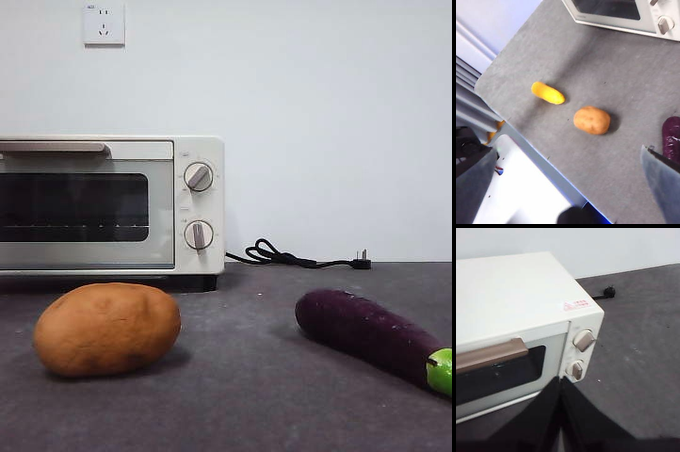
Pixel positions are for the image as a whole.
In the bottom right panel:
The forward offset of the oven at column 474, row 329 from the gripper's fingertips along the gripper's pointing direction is 245 millimeters.
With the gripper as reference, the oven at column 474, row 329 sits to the left.
